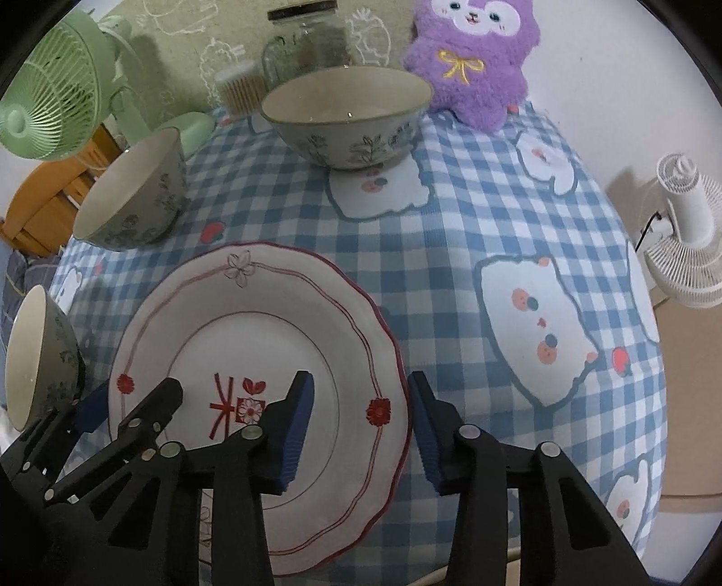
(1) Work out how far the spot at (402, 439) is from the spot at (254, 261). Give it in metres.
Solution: about 0.116 m
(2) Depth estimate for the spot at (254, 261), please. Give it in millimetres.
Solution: about 144 mm
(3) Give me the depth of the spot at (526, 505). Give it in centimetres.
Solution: about 5.5 cm
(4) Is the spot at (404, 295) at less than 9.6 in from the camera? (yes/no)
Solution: yes
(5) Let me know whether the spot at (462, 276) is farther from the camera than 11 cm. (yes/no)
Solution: yes
